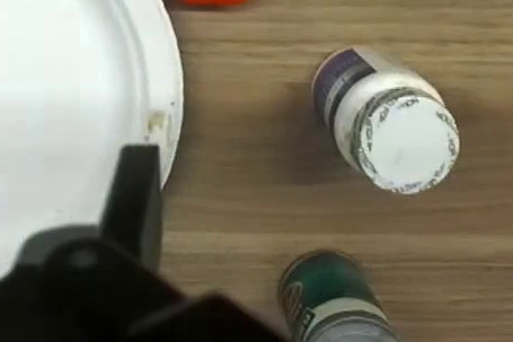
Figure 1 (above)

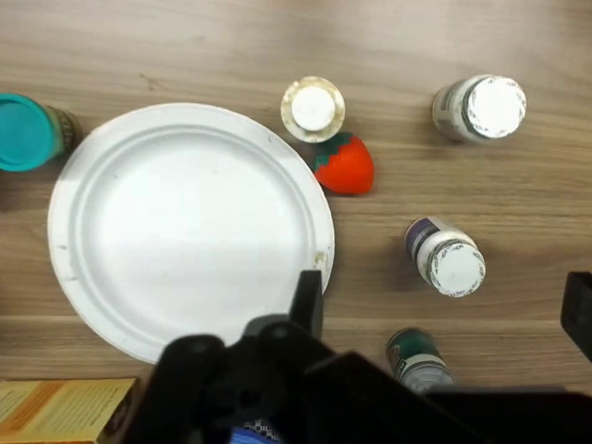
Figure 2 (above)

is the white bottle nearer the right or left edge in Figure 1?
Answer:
Right
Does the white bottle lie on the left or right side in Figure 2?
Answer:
Right
